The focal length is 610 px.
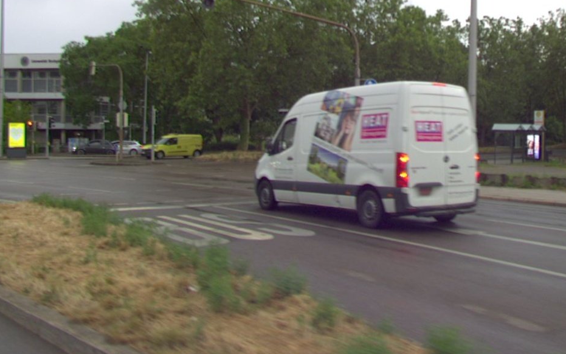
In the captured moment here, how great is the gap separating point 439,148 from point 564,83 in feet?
217

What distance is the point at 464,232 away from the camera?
10486mm

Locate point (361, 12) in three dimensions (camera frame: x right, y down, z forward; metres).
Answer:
(6.97, -14.24, 52.98)

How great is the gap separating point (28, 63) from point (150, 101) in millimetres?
15334

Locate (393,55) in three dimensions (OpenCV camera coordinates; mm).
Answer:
(8663, -9300, 46607)

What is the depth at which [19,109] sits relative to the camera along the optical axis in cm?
6462

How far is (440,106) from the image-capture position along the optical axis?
1025cm

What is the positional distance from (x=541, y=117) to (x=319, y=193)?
38.8m

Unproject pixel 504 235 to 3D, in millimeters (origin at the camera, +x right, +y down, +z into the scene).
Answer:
(3781, 994, 10039)

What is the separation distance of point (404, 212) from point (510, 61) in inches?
2224

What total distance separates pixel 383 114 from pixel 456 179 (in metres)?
1.69

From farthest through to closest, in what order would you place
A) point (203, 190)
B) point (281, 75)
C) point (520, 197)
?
point (281, 75) > point (203, 190) > point (520, 197)

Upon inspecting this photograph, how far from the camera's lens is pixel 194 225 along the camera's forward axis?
1194 cm

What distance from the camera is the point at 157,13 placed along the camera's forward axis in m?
45.7

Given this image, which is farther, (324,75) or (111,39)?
(111,39)

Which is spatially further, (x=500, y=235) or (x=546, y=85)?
(x=546, y=85)

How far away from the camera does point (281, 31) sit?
1742 inches

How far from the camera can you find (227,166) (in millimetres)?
41075

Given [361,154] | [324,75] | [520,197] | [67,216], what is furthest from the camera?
[324,75]

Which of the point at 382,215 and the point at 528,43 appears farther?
the point at 528,43

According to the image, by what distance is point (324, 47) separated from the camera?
41.5 m

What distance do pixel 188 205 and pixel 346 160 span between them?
6225mm

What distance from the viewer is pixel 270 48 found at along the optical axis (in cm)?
3871
